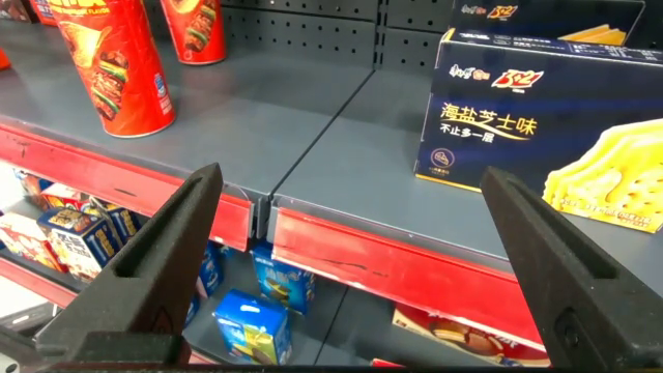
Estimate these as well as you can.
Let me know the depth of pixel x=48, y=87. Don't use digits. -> Forty-one centimetres.
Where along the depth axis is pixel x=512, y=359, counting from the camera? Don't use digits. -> Fifty-five centimetres.
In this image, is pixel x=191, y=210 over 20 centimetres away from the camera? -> No.
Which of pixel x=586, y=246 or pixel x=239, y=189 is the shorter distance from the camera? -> Pixel x=586, y=246.
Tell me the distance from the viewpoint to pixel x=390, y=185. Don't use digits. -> Twenty-seven centimetres.
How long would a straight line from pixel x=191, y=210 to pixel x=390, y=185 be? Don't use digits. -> Nineteen centimetres.
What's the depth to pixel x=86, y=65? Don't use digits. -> Twenty-nine centimetres.
